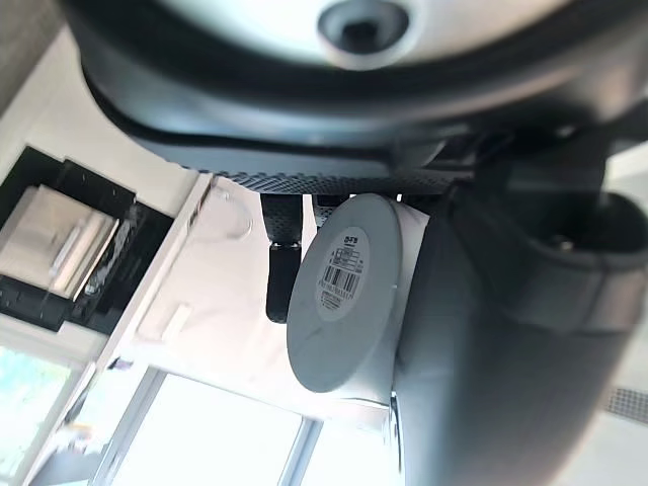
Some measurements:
[request] Assess if the spot at column 363, row 289 is at a larger distance from the camera than the spot at column 618, row 300.
[A] Yes
[B] No
[reply] A
[request] Estimate how far from the lens the spot at column 218, row 148 is.
[A] 0.062 m
[B] 0.006 m
[C] 0.013 m
[D] 0.028 m
[reply] A
[request] distance camera the spot at column 351, row 344
[A] 0.078 m
[B] 0.037 m
[reply] A
[request] So how far away from us is the spot at column 427, row 244 in this picture?
[A] 0.043 m
[B] 0.061 m
[reply] B
[request] What's the distance to the spot at column 494, row 321 from the camera position?
[A] 0.045 m
[B] 0.030 m
[reply] A
[request] In this picture, how far from the camera is the spot at column 235, row 165?
[A] 0.069 m
[B] 0.034 m
[reply] A
[request] How far apart are the spot at column 235, row 165 and the spot at column 427, row 244 in real space, point to point?
[A] 0.046 m
[B] 0.262 m
[C] 0.147 m
[D] 0.082 m
[reply] A
